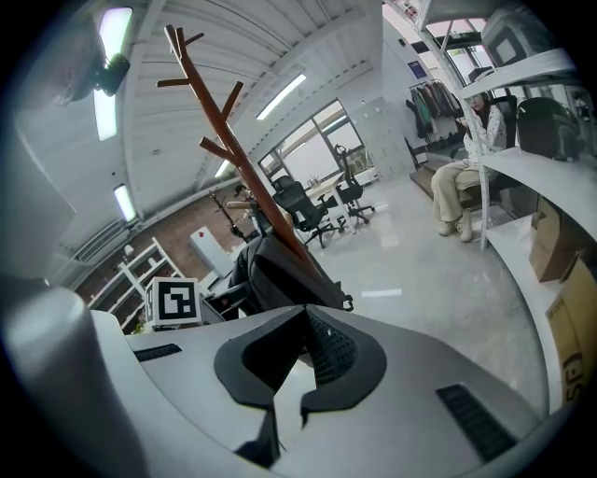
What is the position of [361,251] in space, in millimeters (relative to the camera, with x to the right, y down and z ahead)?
(628, 142, 1484)

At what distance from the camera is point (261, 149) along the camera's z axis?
4.127 m

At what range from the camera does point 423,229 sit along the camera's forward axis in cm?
116.9

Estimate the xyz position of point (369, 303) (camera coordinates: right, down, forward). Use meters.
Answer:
(0.477, 0.474, 0.920)

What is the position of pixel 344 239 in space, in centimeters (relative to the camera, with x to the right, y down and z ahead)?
(55.9, 1.1, 190.7)

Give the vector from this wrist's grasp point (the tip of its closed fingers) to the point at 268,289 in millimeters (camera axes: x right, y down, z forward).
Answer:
(-62, 45, 151)

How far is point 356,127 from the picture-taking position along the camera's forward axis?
2.520 metres

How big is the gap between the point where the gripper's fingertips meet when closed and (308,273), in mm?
215

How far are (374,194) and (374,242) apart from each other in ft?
5.270

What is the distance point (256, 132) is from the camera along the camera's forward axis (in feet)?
10.543

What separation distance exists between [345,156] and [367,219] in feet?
3.076

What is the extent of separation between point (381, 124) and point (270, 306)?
3.634 metres

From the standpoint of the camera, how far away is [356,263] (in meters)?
1.368

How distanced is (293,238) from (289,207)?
1646mm

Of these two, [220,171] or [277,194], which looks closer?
[277,194]

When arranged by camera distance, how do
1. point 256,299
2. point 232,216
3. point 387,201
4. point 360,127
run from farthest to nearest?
point 232,216 → point 360,127 → point 387,201 → point 256,299

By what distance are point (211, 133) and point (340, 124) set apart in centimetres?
311.4

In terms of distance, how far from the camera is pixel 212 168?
125.06 inches

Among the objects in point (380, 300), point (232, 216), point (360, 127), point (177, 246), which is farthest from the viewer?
point (232, 216)

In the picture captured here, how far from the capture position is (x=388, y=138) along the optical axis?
236.4 centimetres

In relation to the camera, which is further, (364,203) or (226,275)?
(226,275)

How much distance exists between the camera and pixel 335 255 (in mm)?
1710

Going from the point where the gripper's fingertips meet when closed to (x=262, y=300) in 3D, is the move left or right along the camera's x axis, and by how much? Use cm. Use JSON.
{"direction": "left", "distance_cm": 7.4}

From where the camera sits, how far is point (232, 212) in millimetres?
4569

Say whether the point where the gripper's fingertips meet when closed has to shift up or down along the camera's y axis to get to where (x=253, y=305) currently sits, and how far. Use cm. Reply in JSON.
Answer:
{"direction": "down", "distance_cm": 8.6}

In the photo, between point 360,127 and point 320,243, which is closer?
point 320,243

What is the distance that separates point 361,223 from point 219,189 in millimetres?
4617
